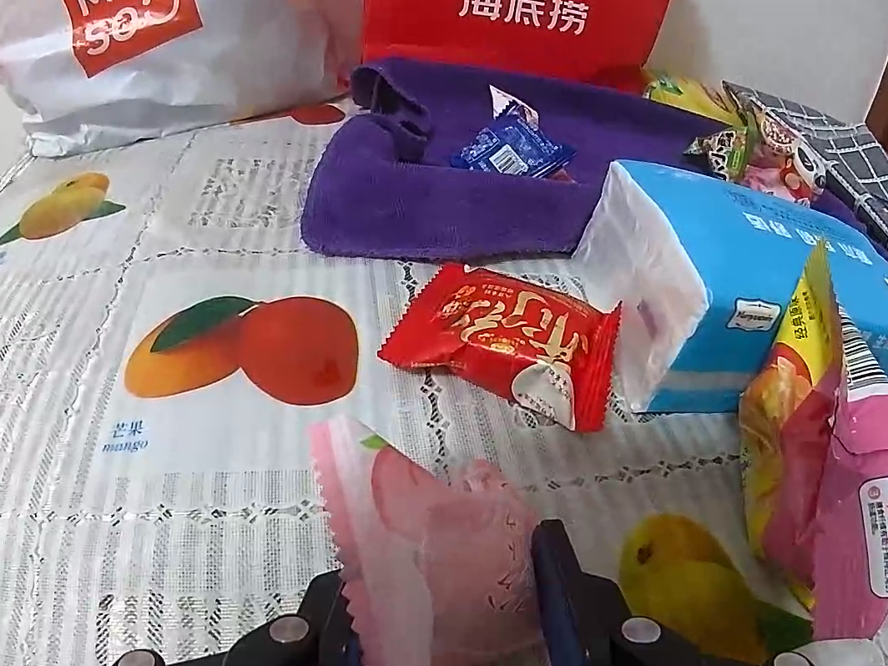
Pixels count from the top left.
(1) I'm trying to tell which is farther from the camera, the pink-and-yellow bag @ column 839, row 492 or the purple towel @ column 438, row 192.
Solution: purple towel
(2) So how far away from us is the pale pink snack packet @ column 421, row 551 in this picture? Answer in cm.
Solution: 9.1
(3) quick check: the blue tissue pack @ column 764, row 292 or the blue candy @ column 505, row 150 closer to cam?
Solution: blue tissue pack
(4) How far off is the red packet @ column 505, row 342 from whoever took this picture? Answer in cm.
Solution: 15.2
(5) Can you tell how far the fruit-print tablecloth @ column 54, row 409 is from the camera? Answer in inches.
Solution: 5.3
